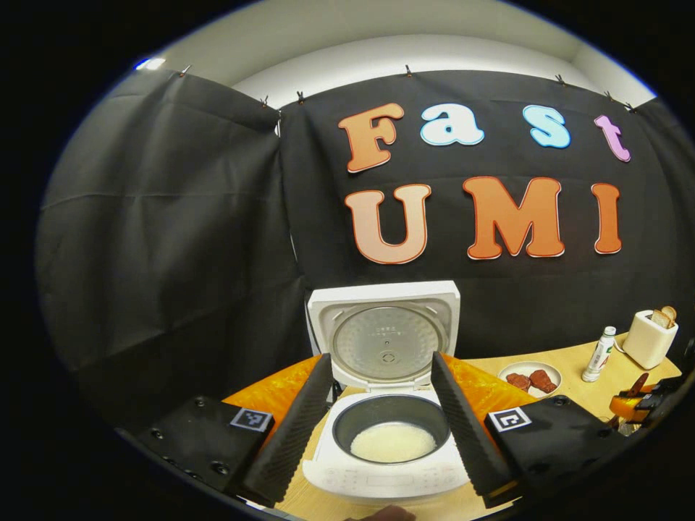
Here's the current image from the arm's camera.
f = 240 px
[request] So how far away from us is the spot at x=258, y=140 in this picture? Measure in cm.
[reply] 91.5 centimetres
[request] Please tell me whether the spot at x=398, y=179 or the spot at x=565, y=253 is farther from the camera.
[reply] the spot at x=398, y=179
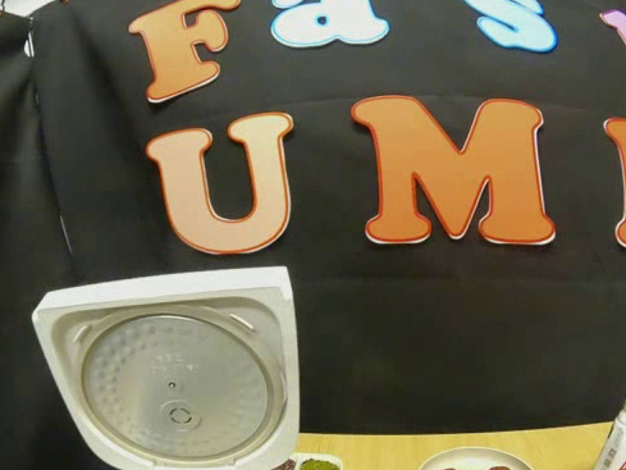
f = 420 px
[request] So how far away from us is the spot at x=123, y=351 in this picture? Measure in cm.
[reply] 31.6 centimetres
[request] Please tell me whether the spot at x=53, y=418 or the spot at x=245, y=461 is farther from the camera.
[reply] the spot at x=53, y=418
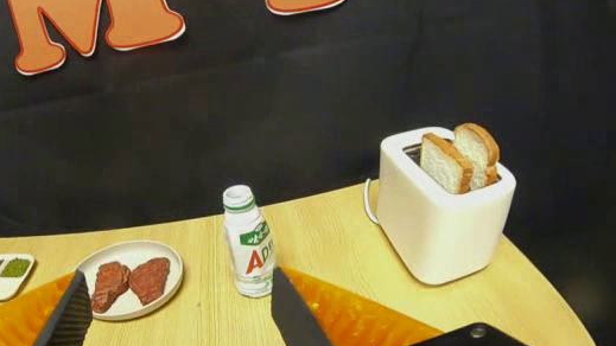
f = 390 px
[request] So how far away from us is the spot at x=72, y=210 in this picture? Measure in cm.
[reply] 78.0 centimetres
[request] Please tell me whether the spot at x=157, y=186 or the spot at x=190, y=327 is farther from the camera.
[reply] the spot at x=157, y=186
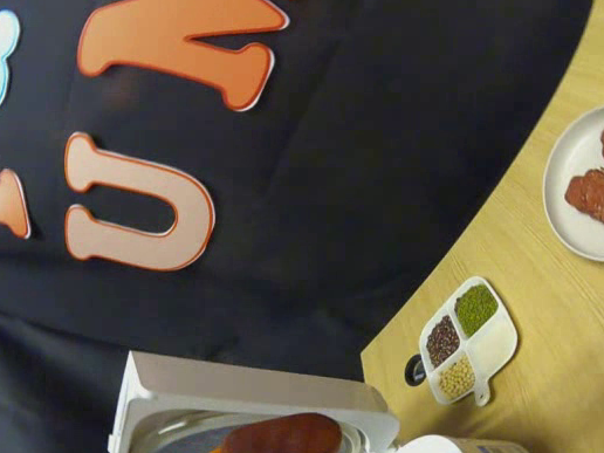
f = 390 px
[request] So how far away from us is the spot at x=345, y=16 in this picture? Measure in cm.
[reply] 46.8 centimetres
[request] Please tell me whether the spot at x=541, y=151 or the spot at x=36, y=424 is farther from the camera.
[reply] the spot at x=36, y=424
